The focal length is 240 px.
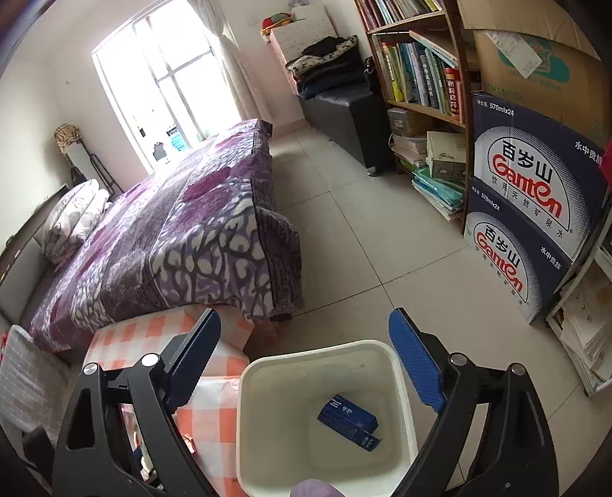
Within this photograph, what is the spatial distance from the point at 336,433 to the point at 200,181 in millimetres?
828

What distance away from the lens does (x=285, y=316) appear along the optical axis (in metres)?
0.655

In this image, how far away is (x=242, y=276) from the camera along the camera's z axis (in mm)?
446

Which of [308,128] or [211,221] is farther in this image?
[308,128]

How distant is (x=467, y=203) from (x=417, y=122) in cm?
38.2

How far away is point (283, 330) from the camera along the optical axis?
64.4 cm

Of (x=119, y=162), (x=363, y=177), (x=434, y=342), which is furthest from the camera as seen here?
(x=119, y=162)

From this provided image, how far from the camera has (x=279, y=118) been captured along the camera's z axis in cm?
208.0

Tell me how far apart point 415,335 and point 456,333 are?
53.1 cm

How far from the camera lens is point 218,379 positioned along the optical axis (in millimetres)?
327

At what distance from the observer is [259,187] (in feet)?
1.982

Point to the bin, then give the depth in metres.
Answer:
(264, 387), 0.326 metres

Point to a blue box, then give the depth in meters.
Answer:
(347, 420), 0.380 meters

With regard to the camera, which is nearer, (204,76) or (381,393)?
(381,393)

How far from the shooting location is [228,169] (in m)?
0.700

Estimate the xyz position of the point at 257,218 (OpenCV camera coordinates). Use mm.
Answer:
(-101, -64, 480)

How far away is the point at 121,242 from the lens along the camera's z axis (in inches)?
24.64

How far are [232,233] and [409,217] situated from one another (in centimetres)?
63.9

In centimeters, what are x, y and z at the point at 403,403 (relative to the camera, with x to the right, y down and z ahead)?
(11.3, 17.8, 21.4)
